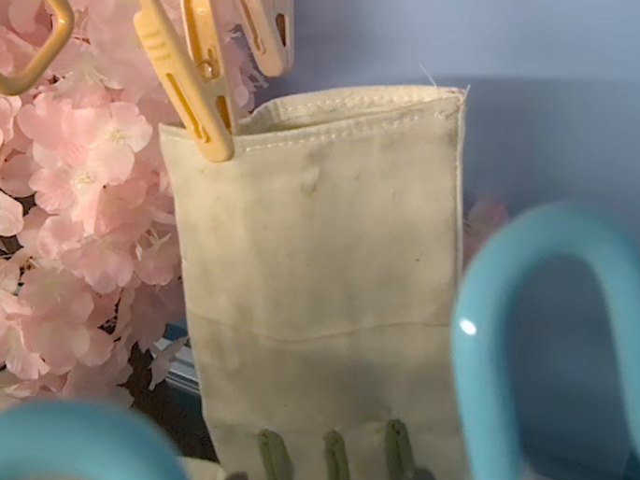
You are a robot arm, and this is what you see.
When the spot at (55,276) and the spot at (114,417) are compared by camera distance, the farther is the spot at (55,276).
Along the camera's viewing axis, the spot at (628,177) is 33.4 centimeters out.
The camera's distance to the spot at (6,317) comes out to 34.0 centimeters.
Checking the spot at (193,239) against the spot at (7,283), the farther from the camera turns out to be the spot at (7,283).
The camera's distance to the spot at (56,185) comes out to 31.1 centimeters.
